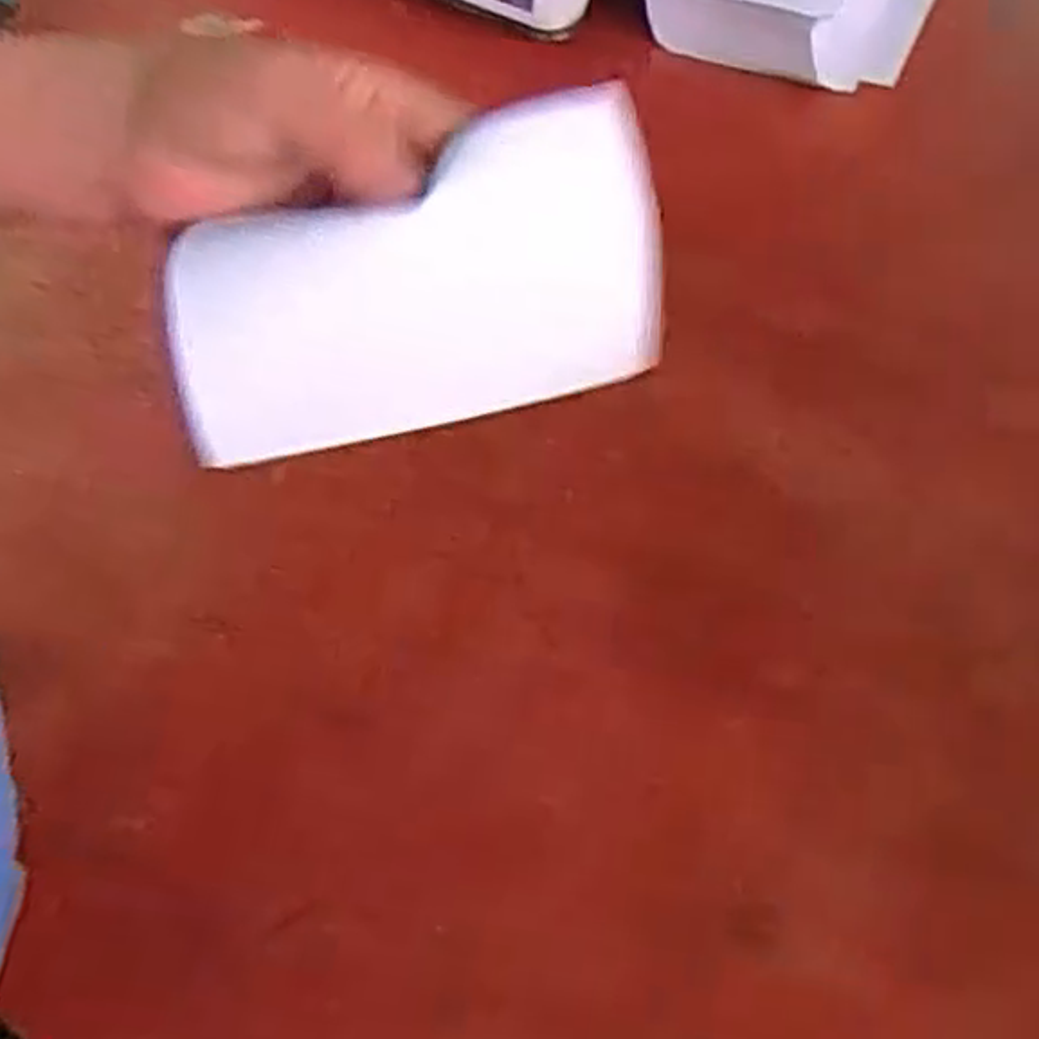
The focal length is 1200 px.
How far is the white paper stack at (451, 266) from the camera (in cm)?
39.0
